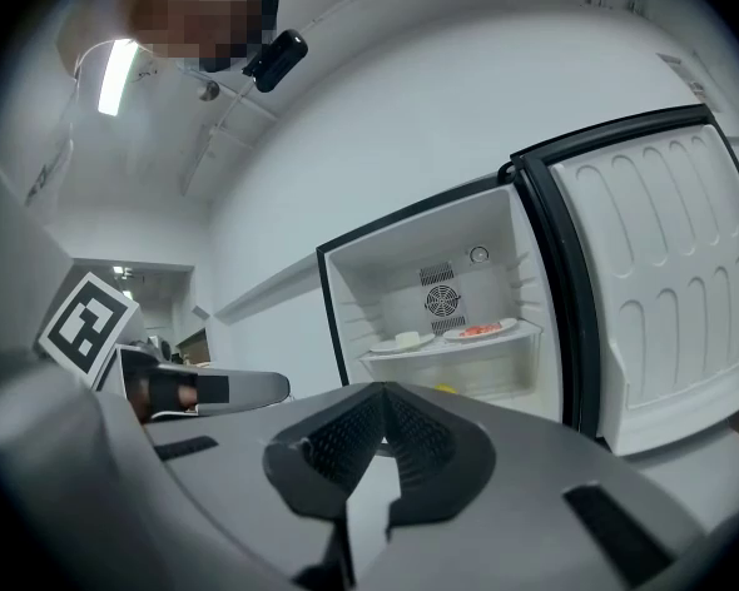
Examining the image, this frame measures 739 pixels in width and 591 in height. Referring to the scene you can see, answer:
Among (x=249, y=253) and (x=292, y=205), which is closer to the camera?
(x=292, y=205)

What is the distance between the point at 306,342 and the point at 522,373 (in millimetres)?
1221

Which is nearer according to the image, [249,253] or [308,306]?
[308,306]

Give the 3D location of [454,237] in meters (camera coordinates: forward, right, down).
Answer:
(0.387, 0.187, -0.130)

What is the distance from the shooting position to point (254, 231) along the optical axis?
1373 mm

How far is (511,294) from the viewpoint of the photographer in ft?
1.237

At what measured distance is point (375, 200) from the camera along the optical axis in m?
0.817

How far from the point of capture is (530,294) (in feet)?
0.853

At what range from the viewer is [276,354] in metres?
1.469

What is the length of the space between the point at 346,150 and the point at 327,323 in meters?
1.019

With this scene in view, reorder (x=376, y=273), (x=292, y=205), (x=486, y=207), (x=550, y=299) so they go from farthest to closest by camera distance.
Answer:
(x=292, y=205) → (x=376, y=273) → (x=486, y=207) → (x=550, y=299)

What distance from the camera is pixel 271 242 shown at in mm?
1238

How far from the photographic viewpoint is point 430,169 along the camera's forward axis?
26.88 inches

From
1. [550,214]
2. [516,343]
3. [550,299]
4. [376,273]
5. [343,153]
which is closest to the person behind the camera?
[550,214]

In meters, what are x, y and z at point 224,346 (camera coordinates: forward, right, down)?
(1.944, -1.716, 0.600)

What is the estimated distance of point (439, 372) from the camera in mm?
477

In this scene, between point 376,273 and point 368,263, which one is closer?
point 368,263

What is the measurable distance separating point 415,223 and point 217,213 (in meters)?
2.722

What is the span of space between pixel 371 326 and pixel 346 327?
0.100 metres

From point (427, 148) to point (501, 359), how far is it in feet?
2.836

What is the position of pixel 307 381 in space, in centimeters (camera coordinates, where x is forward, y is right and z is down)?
(128.1, -45.1, 61.6)

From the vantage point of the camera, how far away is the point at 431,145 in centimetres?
67.3

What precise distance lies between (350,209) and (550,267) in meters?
0.869
